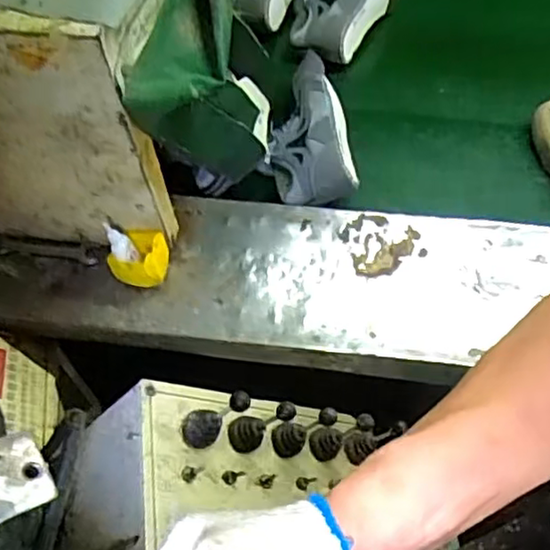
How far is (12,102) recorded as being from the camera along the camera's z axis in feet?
2.427

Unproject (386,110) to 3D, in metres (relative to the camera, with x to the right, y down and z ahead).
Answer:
(0.190, -0.274, 1.111)

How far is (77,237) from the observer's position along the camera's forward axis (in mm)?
934

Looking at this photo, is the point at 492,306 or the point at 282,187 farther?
the point at 282,187

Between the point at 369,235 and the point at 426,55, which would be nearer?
the point at 369,235

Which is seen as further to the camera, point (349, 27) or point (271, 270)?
point (349, 27)

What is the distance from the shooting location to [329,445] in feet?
2.573

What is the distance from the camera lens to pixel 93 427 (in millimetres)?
753

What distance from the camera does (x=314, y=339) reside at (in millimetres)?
834

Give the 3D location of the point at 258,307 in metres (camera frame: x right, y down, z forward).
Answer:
(-0.019, 0.045, 0.868)

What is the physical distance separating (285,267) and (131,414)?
12.05 inches

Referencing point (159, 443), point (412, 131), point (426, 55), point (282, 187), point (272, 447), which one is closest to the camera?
point (159, 443)

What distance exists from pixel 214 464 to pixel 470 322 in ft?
1.224

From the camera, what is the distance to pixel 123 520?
0.654m

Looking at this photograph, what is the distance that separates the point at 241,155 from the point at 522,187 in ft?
1.443

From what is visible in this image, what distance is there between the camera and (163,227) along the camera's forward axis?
2.880 feet

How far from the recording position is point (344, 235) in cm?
92.5

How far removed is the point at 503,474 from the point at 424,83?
93.6cm

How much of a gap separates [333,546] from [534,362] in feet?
0.497

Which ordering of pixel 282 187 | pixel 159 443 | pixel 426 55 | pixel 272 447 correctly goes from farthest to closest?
pixel 426 55
pixel 282 187
pixel 272 447
pixel 159 443

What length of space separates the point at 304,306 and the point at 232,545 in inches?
21.48

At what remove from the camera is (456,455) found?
1.150ft

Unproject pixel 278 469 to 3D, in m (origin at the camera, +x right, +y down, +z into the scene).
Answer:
(0.006, 0.224, 0.744)
